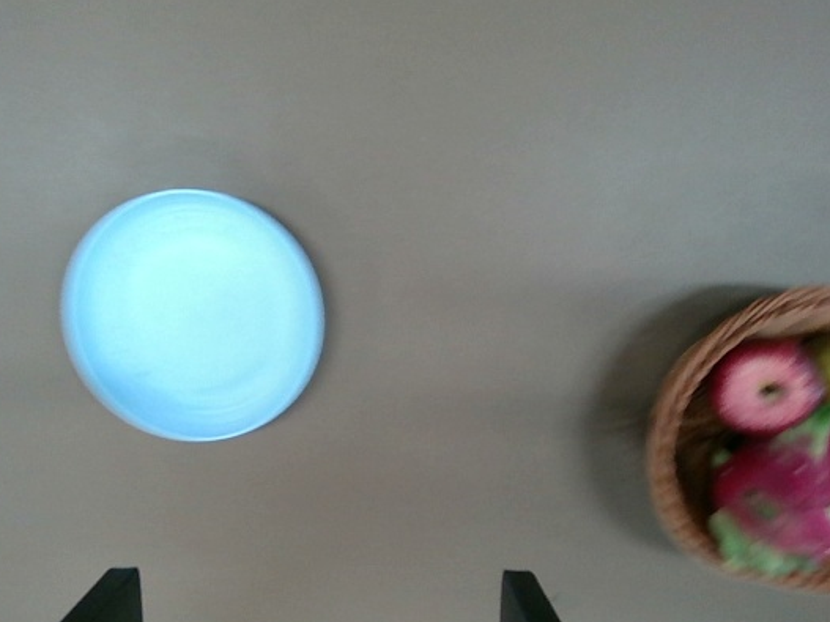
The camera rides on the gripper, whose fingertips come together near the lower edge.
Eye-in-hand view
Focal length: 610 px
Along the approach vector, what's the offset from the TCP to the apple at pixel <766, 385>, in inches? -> Looks like 11.0 inches.
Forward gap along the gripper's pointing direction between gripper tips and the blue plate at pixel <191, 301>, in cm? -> 33.7 centimetres ahead.
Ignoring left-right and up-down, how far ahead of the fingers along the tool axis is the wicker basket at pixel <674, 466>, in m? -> Roughly 0.348 metres.
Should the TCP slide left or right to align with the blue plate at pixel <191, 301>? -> Looks like left.
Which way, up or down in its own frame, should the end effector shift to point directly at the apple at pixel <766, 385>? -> In the end effector's frame, pointing straight at the apple at pixel <766, 385> requires the gripper to move up.
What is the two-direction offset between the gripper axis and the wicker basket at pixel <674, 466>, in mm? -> You'd move 277 millimetres to the right and 46 millimetres down.
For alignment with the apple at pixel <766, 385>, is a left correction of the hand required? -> no
